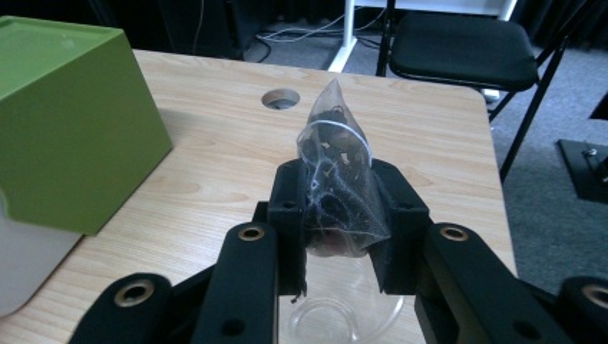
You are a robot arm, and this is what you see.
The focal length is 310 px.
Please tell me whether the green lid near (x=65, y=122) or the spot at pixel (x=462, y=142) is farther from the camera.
spot at pixel (x=462, y=142)
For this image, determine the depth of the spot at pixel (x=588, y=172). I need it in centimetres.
110.7
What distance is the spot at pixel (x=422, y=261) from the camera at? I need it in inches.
3.0
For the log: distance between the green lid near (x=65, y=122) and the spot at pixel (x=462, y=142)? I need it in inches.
14.0
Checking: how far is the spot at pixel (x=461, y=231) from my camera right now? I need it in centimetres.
7.2
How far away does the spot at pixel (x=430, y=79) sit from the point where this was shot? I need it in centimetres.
80.5
